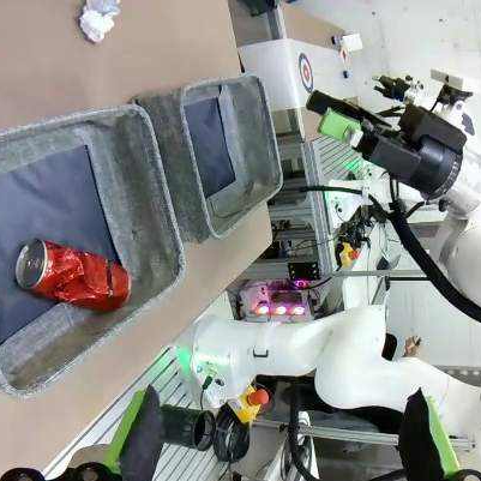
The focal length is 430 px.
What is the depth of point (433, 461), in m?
0.107
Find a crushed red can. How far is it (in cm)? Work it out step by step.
Pixel: (73, 274)
Edge pixels: (66, 303), (80, 250)
Size in the image = √((80 - 66)² + (303 - 250)²) = 55 px
Actual size ≈ 6.2 cm
Depth = focal length · actual size / size in the image = 430 · 6.2 / 55 = 48.5 cm
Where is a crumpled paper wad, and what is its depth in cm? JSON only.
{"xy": [97, 18], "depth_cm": 50.5}
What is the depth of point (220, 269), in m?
0.876
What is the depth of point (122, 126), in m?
0.498
